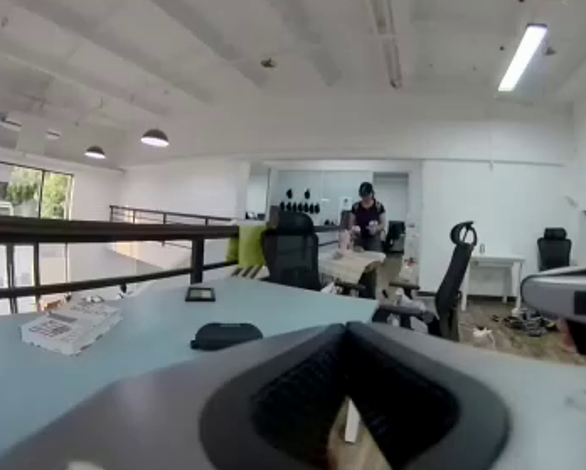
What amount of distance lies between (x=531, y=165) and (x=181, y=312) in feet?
14.49

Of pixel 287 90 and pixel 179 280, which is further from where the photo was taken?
pixel 287 90

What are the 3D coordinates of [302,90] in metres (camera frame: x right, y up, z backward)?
(0.104, 2.623, -4.172)

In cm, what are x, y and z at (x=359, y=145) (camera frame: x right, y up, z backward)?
(104.1, 142.3, -377.6)

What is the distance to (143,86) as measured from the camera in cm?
420.9

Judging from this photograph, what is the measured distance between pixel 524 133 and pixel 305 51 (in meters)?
3.53

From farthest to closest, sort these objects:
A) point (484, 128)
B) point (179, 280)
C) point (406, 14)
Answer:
point (484, 128), point (406, 14), point (179, 280)

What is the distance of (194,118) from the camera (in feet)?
16.96

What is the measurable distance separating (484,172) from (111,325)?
165.64 inches

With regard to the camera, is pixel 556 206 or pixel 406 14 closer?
pixel 406 14

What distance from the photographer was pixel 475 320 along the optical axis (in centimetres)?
243.9

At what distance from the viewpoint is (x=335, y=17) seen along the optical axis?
240.4 centimetres

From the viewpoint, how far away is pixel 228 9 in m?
2.49

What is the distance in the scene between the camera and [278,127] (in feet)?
14.35

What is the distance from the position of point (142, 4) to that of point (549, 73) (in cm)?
550.5

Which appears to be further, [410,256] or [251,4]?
[410,256]

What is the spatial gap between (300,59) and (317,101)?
0.83m

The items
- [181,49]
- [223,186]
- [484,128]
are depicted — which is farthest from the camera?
[223,186]

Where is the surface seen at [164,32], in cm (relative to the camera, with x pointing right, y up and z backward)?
(-201.5, 283.8, -291.2)

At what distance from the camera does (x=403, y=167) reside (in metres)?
4.55

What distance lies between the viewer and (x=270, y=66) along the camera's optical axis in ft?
8.63

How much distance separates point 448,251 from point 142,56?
579.2cm

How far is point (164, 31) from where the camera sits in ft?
9.42
